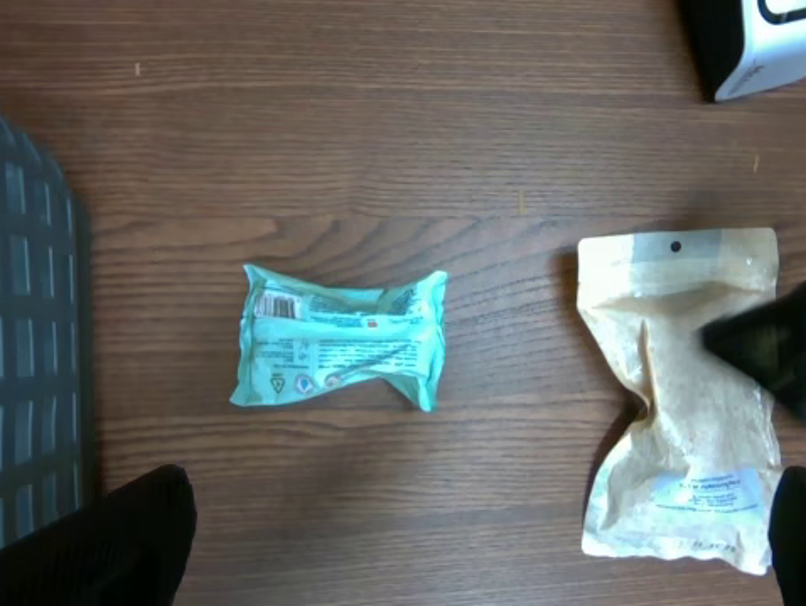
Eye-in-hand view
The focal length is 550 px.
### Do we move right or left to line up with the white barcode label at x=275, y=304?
left

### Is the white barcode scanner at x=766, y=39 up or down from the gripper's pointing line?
up

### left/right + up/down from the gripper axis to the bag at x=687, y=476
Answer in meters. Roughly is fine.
0.14 m right / 0.18 m down

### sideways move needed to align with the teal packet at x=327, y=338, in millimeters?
86 mm left

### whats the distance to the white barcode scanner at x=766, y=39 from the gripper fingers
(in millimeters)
373 mm

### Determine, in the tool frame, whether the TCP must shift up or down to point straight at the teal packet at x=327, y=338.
down

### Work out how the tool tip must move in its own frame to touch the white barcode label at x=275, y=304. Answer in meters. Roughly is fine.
0.12 m left / 0.07 m down / 0.22 m forward

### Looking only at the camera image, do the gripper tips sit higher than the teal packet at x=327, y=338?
no

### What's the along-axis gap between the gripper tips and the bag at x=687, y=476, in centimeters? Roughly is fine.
20 cm

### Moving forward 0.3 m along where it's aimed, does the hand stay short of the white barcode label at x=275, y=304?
no

